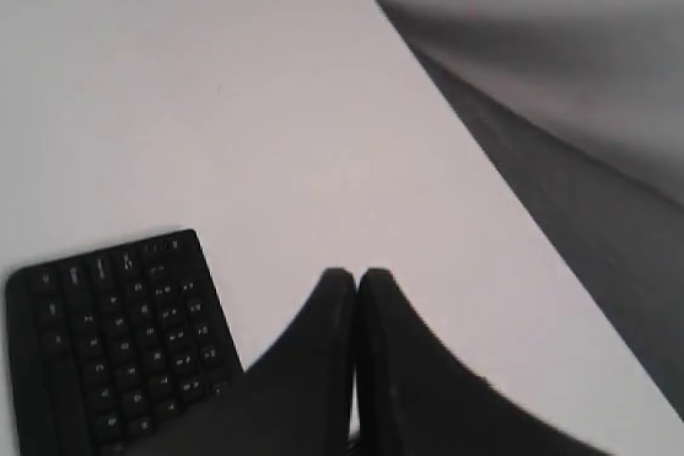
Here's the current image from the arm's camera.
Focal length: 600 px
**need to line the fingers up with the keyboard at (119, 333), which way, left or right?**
Left.

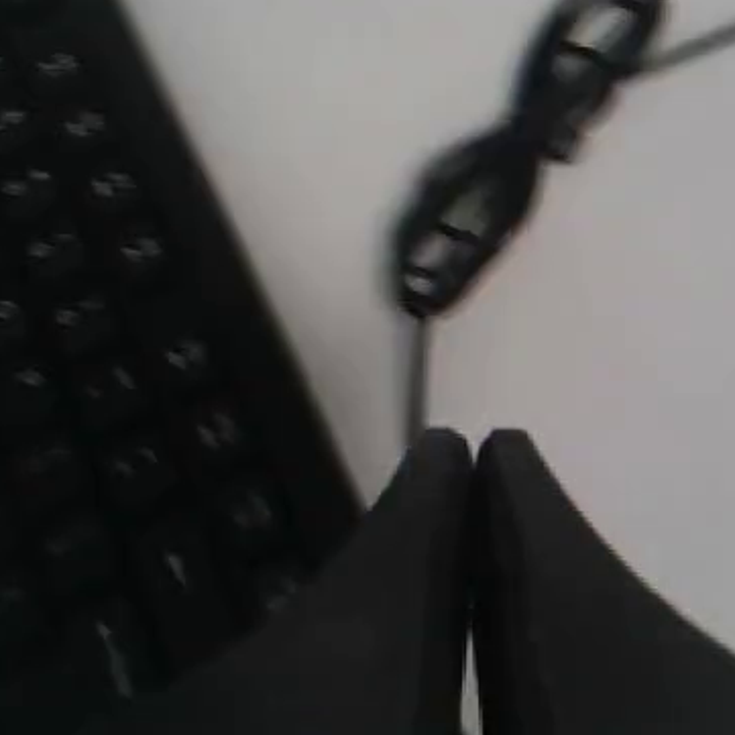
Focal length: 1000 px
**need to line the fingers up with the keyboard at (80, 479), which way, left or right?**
Left.

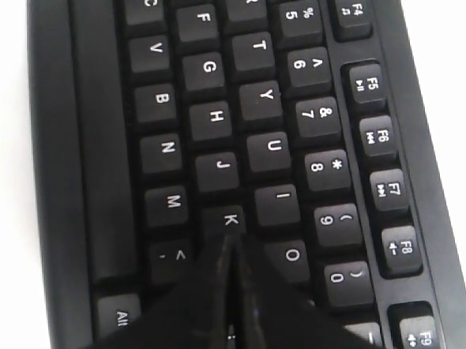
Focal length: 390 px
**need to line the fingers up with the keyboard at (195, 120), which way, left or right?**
Left.

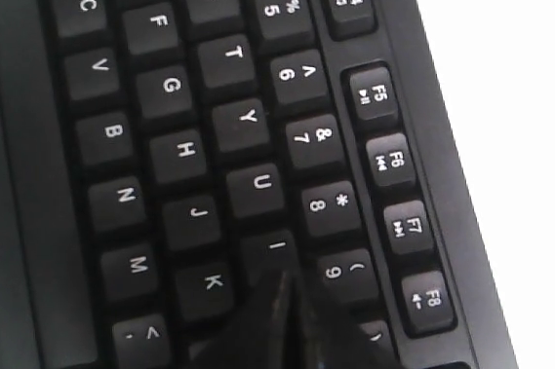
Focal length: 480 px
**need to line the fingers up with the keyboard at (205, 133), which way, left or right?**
Left.

